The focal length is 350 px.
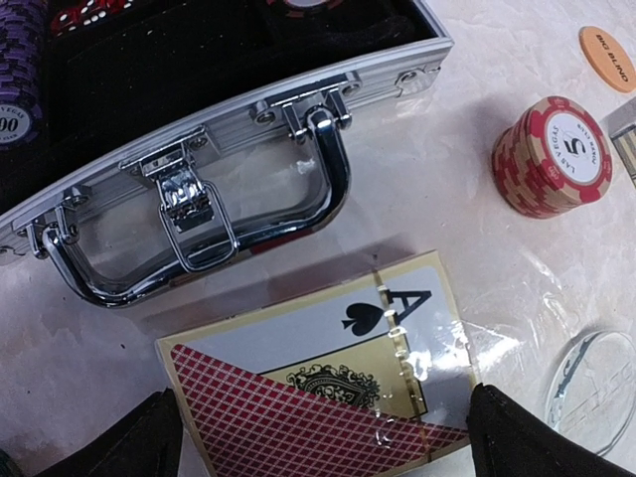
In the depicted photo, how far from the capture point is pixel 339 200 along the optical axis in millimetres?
111

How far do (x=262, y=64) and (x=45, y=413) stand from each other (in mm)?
164

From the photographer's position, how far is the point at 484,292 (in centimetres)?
12.1

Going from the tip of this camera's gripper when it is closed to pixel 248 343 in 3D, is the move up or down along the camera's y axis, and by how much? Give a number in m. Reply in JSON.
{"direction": "up", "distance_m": 0.022}

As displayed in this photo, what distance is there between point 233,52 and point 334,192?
0.076 m

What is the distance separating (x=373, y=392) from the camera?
92mm

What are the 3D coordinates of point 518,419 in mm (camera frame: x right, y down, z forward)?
(48, 44, 68)

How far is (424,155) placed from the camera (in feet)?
0.421

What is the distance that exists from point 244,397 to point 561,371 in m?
0.125

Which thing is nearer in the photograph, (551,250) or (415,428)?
(415,428)

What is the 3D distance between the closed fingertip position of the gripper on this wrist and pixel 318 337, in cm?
2.4

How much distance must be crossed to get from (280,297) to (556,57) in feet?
0.609

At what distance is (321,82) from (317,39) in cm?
1.4

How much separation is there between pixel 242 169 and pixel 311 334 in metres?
0.066

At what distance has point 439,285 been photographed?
0.098 metres

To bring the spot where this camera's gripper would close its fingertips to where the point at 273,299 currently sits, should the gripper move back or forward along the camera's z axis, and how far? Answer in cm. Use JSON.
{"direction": "forward", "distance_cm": 2.4}

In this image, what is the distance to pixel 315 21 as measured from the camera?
131 mm

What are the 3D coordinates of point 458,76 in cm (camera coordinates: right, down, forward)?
(6.1, -7.2, 13.5)

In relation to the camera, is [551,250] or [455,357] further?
[551,250]

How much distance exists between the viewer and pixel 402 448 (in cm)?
9.0

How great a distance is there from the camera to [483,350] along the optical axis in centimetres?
11.7

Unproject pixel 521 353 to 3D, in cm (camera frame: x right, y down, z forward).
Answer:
(7.9, 4.5, 11.7)

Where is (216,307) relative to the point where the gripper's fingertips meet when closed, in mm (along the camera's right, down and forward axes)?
(-37, -27, 23)

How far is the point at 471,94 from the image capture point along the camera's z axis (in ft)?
0.440
